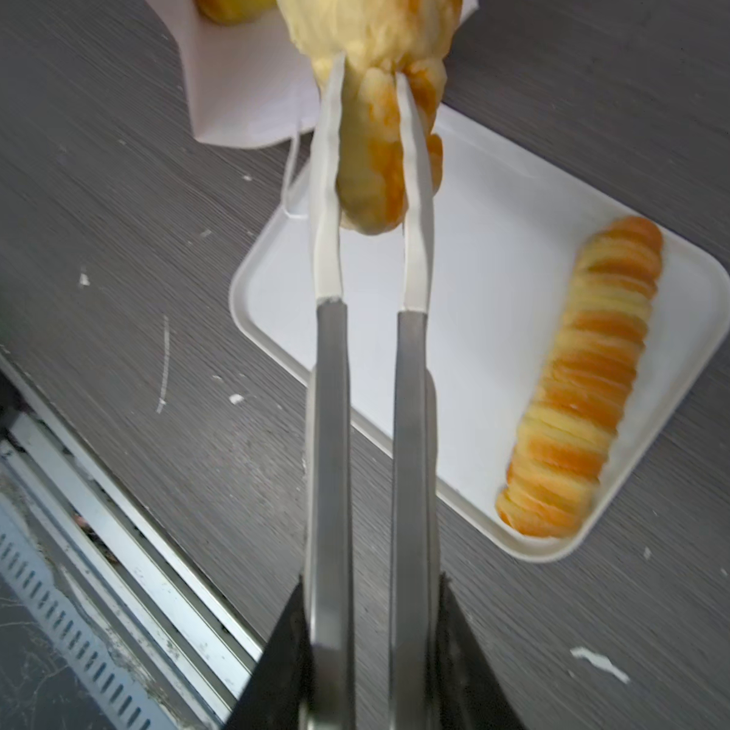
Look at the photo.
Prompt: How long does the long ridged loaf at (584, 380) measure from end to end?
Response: 200 mm.

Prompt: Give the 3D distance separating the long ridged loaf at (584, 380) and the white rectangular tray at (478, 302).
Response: 89 mm.

